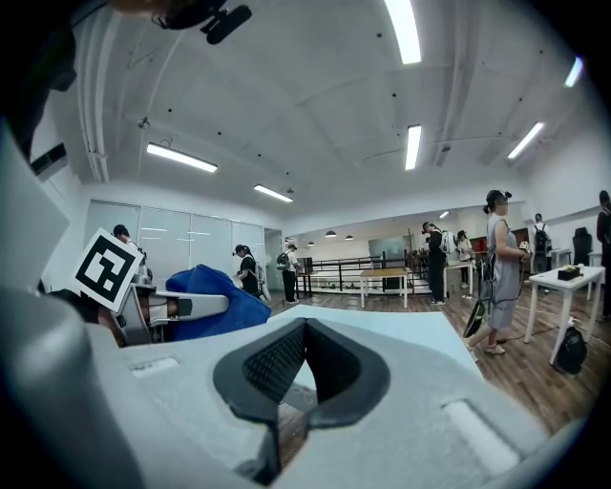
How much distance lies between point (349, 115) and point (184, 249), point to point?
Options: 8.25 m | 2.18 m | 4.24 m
4.24 m
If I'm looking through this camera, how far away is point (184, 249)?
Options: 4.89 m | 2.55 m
2.55 m
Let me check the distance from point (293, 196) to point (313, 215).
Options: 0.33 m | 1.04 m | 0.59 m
1.04 m
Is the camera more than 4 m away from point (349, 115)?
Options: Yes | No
No
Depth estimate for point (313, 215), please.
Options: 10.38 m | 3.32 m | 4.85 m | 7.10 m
4.85 m
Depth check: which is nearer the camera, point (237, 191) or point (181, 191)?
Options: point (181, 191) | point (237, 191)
point (181, 191)
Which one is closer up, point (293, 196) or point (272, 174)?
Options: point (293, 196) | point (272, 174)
point (272, 174)
